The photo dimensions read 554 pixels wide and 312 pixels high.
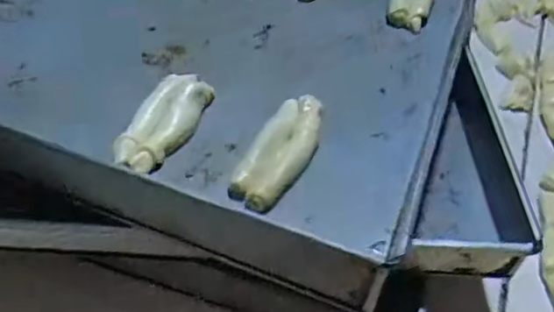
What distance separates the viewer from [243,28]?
20.85 inches

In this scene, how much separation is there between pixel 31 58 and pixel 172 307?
0.23 m

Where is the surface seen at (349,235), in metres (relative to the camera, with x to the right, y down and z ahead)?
(0.046, 0.050, 0.373)

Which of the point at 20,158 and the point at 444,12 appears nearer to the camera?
the point at 20,158

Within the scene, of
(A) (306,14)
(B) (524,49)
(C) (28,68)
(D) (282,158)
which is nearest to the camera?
(D) (282,158)

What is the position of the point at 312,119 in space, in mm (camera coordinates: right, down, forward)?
(26, -27, 436)

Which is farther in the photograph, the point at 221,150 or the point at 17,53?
the point at 17,53

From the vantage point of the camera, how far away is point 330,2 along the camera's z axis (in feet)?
1.89

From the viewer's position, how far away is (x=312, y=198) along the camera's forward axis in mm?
409

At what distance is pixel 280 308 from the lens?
435 mm

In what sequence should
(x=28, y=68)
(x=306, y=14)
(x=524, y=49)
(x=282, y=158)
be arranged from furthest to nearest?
(x=524, y=49) > (x=306, y=14) > (x=28, y=68) > (x=282, y=158)

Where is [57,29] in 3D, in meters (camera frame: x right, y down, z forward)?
(-0.190, -0.110, 0.507)

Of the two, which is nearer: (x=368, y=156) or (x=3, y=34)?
(x=368, y=156)

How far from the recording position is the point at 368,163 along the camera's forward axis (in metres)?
0.43

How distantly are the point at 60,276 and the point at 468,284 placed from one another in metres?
0.30

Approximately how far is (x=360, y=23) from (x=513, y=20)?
336 mm

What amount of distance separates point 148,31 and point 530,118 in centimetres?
42.3

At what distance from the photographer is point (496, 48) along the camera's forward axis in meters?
0.74

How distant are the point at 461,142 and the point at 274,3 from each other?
0.22 metres

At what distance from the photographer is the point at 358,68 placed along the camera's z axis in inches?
20.04

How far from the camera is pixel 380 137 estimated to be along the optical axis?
0.44 metres

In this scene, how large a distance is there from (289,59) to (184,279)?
208 mm

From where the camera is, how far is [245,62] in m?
0.51
